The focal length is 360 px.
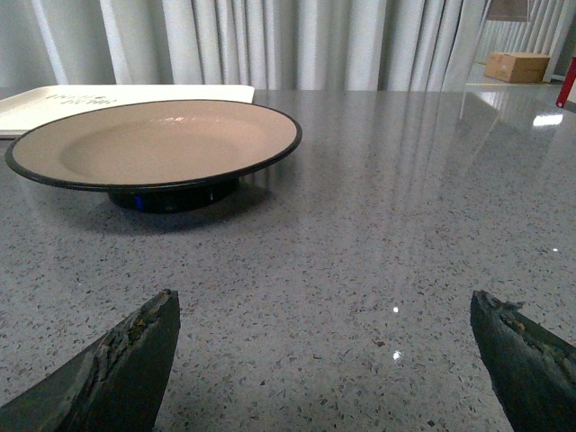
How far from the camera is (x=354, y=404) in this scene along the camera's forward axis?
5.67 inches

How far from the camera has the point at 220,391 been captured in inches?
5.84

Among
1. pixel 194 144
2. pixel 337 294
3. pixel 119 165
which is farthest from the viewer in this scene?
pixel 194 144

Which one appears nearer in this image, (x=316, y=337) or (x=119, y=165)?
(x=316, y=337)

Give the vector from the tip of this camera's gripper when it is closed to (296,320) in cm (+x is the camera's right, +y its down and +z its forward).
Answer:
(-0.4, 2.9, 8.2)

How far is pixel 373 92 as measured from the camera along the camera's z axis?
0.678 metres

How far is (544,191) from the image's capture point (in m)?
0.316

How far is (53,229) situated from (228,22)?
529 millimetres

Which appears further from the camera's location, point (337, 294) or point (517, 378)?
point (337, 294)

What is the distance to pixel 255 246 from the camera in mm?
240

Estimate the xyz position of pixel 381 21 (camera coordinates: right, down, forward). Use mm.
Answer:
(168, -360, 643)

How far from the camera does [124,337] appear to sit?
0.076m

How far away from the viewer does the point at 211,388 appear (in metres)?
0.150

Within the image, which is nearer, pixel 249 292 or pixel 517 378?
pixel 517 378

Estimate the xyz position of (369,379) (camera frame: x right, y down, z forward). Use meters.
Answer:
(0.035, 0.069, 0.154)

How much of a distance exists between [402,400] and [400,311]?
0.051 m

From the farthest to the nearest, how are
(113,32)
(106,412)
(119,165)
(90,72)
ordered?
1. (90,72)
2. (113,32)
3. (119,165)
4. (106,412)

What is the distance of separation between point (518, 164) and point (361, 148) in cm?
16.4

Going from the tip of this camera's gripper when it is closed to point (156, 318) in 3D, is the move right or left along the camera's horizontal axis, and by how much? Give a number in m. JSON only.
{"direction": "left", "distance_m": 0.039}

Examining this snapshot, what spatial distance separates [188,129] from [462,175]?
0.278m

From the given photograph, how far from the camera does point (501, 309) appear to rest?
0.088m

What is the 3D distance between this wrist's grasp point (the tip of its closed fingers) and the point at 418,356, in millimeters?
91

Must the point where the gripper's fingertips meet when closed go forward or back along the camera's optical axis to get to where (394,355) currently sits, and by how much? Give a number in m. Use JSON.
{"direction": "forward", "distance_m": 0.064}

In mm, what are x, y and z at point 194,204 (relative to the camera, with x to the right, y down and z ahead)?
(-74, -12, 285)

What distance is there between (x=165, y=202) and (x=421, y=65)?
603mm

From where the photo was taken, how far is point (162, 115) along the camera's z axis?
376mm

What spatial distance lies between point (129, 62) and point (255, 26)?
0.245 metres
